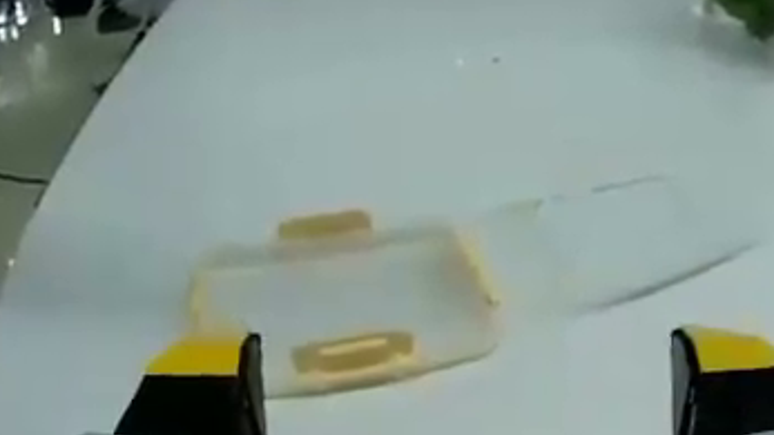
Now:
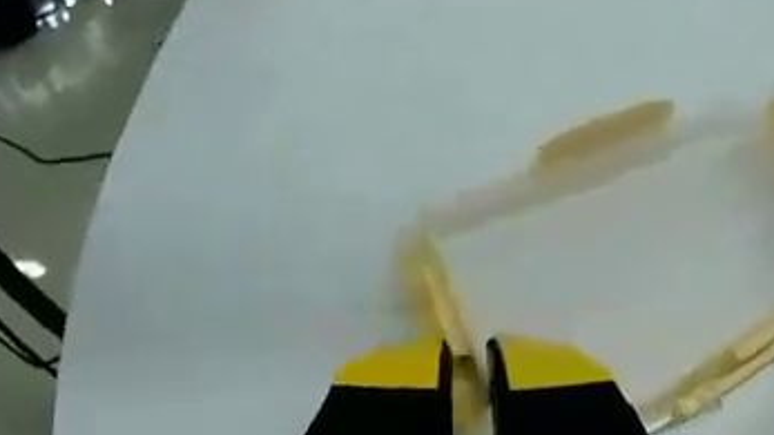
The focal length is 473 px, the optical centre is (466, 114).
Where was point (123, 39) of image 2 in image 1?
[63, 71]
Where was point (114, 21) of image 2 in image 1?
[58, 51]
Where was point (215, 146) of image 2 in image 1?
[116, 192]
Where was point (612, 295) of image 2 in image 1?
[301, 316]
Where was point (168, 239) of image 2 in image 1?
[78, 243]
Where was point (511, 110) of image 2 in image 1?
[292, 202]
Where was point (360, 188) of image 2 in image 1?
[190, 233]
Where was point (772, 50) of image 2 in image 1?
[511, 180]
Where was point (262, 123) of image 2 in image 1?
[146, 184]
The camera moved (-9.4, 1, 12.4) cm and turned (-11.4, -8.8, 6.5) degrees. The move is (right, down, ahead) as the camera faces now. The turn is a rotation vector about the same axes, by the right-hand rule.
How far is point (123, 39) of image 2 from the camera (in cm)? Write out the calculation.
Match in image 1: (63, 71)
Lens distortion: too large to triangulate
Depth ~ 244.4 cm
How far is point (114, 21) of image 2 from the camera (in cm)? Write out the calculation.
Match in image 1: (58, 51)
Lens distortion: too large to triangulate
Depth ~ 273.4 cm
